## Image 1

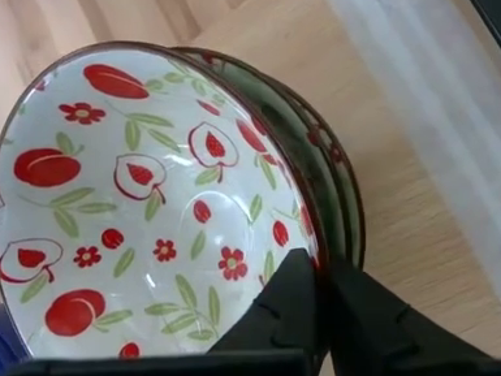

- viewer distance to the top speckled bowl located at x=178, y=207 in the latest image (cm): 15
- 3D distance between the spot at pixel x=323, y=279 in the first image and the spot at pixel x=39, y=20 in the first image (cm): 50
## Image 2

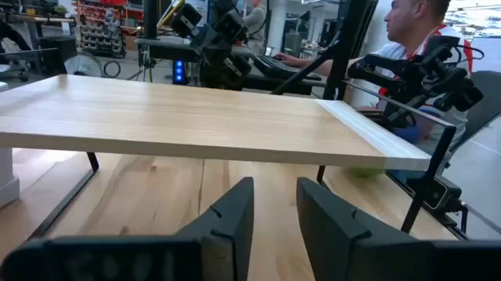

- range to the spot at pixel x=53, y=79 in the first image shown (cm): 13
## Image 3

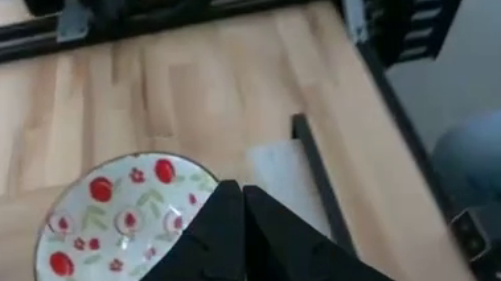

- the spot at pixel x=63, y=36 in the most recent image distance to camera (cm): 67
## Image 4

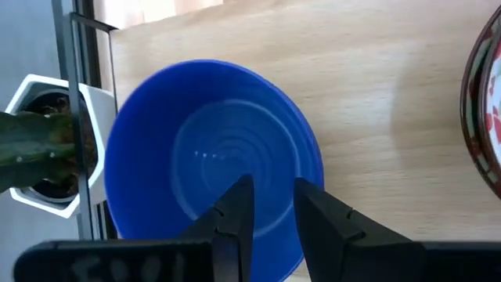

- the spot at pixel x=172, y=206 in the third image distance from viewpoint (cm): 31
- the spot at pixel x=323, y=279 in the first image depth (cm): 9
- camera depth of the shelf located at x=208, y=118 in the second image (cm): 26
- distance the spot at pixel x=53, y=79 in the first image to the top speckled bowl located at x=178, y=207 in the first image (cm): 6
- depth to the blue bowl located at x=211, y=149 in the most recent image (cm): 17
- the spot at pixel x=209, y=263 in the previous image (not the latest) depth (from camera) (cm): 7
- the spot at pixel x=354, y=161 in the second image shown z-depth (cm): 22
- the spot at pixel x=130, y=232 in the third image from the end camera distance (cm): 30
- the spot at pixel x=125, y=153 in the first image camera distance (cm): 15
